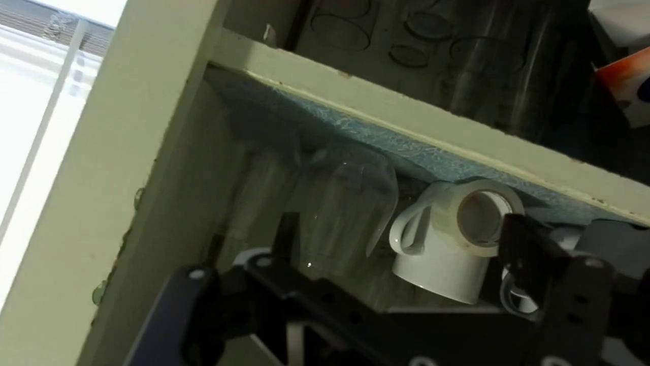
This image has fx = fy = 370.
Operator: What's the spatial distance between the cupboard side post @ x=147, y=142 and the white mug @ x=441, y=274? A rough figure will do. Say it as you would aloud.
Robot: two hundred forty-nine millimetres
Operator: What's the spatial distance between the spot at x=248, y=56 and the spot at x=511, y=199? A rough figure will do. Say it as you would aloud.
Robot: two hundred fourteen millimetres
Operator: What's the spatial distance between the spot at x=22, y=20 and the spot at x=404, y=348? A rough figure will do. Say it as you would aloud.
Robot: six hundred twenty-five millimetres
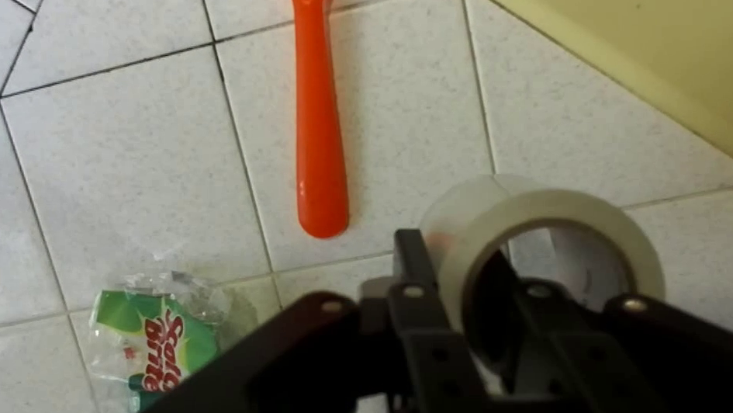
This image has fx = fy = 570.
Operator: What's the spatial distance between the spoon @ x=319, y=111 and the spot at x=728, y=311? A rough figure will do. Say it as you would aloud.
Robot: two hundred millimetres
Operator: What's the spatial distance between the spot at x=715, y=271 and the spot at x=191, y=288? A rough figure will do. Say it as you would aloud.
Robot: two hundred thirty-one millimetres
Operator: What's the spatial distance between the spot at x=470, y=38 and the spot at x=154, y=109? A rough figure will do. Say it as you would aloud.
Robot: one hundred forty-three millimetres
